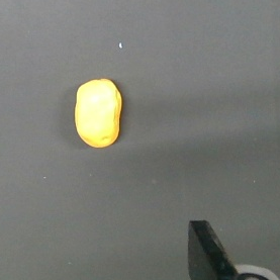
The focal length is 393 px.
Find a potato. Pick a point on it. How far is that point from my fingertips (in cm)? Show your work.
Where the fingertips would meet: at (75, 247), depth ≈ 16.4 cm
Potato: at (97, 113), depth ≈ 50.1 cm
Ahead = object depth - fingertip depth = 50.1 - 16.4 = 33.7 cm
Right of the fingertips ≈ 0.7 cm
Down from the fingertips ≈ -4.4 cm
Total distance = √(ahead² + right² + down²) = √(33.7² + 0.7² + (-4.4)²) = 34.0 cm
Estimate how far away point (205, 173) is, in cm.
57.2
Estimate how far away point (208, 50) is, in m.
0.538
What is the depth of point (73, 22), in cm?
53.2
